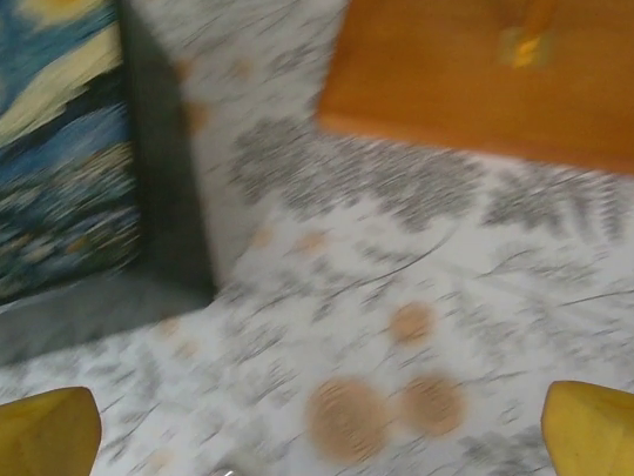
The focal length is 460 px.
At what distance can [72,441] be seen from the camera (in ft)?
0.280

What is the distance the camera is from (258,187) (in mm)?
266

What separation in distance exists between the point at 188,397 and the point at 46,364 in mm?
87

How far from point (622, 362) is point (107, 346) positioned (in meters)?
0.258

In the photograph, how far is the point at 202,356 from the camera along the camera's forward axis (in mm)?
240

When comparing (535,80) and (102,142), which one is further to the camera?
(535,80)

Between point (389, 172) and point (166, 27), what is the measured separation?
0.195 m

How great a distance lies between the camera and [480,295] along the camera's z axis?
0.227m

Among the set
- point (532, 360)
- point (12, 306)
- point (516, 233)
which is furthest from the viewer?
point (516, 233)

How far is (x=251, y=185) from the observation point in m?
0.268

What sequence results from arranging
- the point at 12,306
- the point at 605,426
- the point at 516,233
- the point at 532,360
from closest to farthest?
1. the point at 605,426
2. the point at 12,306
3. the point at 532,360
4. the point at 516,233

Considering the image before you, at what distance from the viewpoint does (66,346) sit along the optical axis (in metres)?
0.243

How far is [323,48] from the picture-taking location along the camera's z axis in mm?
291

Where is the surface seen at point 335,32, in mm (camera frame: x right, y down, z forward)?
(12, -133, 294)

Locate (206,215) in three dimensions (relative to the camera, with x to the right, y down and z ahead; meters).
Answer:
(-0.064, -0.013, 0.266)

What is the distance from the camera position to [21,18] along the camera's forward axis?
0.221 meters

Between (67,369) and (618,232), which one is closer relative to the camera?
(618,232)

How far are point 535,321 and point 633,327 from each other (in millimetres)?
43

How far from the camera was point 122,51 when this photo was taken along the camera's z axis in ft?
0.673

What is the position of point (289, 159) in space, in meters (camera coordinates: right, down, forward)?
(-0.016, -0.046, 0.269)

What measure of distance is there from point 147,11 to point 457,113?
0.237 meters

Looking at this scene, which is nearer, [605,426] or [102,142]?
[605,426]

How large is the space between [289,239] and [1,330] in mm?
138
